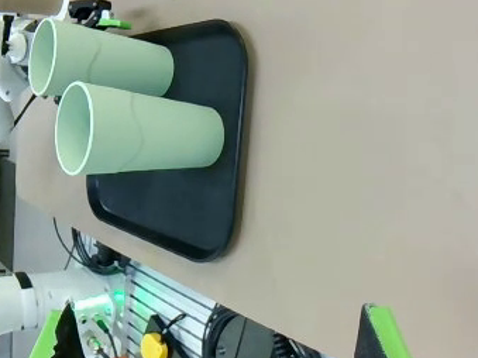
How wide is the cup at <112, 130> from the gripper's point of view in cm? Roughly is fine. Use a full sentence.
A grasp on the cup at <112, 130> requires a jaw opening of about 7 cm.

At what distance from the camera does the cup at <112, 130> appear in cm? Roughly is fine. Use a full sentence.
The cup at <112, 130> is at a depth of 44 cm.

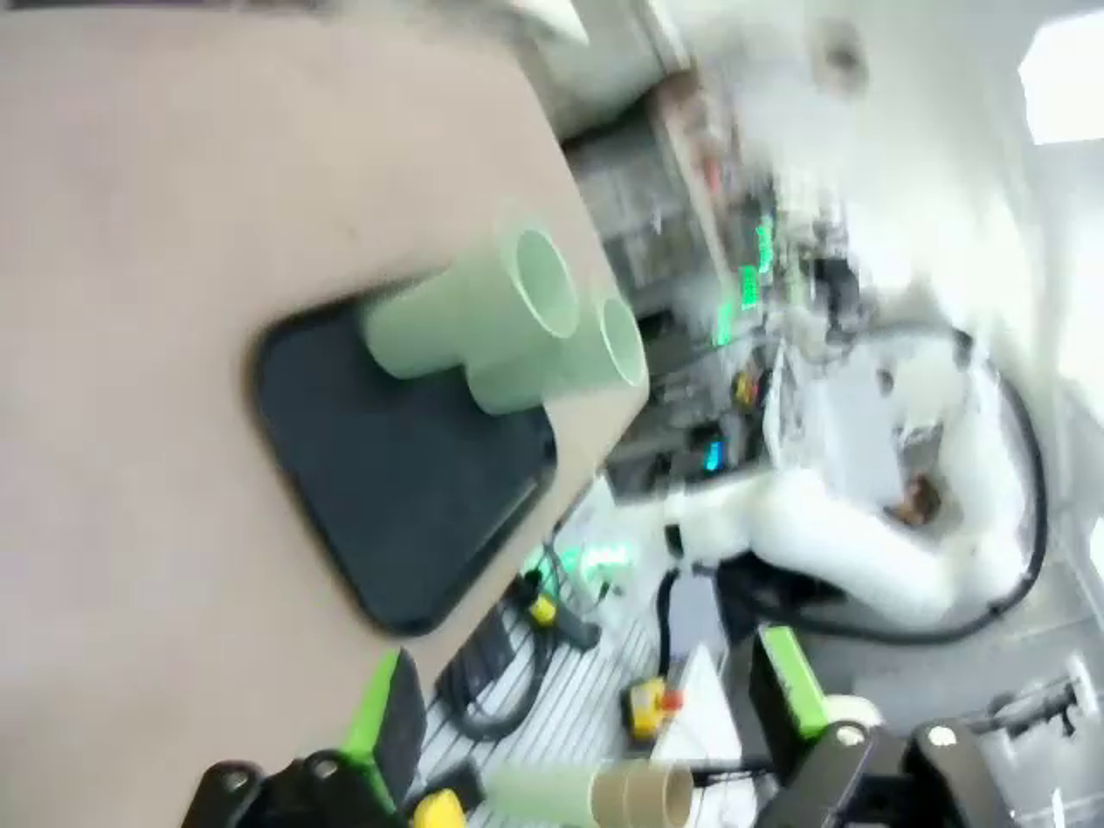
At what distance from the camera does the black tray appear in cm? Roughly is fine. Use a full sentence.
The black tray is at a depth of 52 cm.

